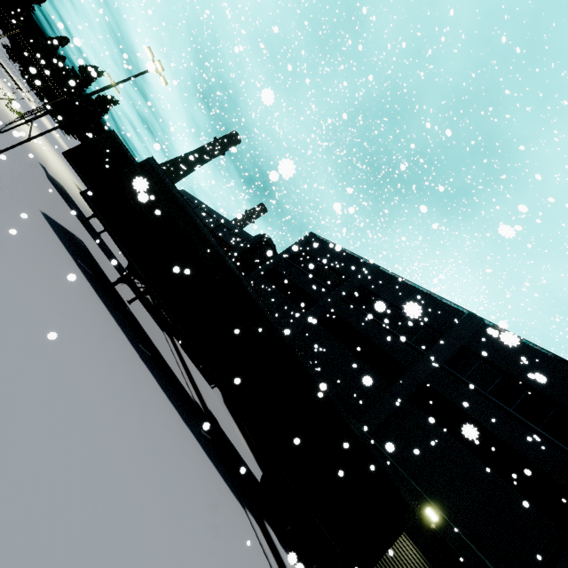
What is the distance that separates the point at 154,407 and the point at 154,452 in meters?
1.70

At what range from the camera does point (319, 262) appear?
2567 cm

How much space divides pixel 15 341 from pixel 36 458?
1.92 meters

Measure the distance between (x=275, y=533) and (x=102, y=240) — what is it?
16506mm

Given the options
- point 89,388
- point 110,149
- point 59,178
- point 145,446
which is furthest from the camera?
point 59,178

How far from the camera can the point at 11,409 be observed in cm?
341

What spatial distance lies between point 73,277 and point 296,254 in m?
22.3

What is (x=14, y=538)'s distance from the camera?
2.55 m

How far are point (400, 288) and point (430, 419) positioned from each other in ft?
46.0

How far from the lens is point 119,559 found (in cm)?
337

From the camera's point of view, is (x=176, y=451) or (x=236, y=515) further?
(x=236, y=515)

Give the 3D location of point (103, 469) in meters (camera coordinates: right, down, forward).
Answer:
(-2.63, 2.69, 4.13)

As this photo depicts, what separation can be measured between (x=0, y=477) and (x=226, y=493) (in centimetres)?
665

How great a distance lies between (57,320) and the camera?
5.78 m

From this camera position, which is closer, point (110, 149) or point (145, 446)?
point (145, 446)

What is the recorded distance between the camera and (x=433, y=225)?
7.57 m

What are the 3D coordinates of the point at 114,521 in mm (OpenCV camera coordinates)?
(-2197, 3069, 3672)

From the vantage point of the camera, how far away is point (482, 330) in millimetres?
17016

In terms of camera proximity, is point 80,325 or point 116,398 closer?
point 116,398

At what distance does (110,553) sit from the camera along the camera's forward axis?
3.32 meters

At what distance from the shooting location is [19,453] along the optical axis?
3127 millimetres

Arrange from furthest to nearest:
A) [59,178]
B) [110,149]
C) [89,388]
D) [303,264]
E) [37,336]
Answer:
[303,264], [59,178], [110,149], [89,388], [37,336]

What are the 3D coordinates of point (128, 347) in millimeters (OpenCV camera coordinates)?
(-4683, 1908, 8539)
